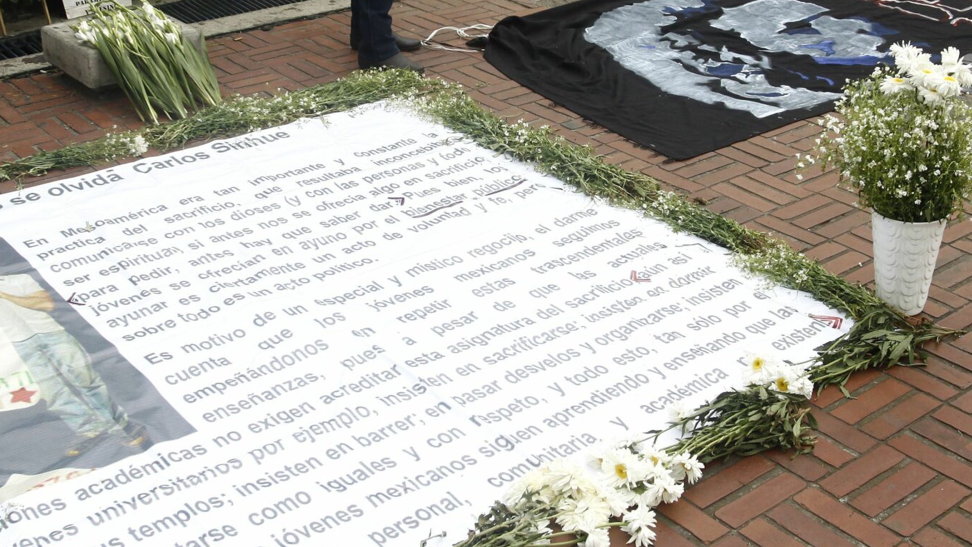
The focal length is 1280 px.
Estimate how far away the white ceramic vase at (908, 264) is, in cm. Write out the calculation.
Edge pixels: (908, 222), (908, 316)
Physical span ~ 27.4 cm
Span in the image = 316 - 222 = 94 px
Depth = focal length * physical span / span in the image = 1280 * 27.4 / 94 = 373.1 cm
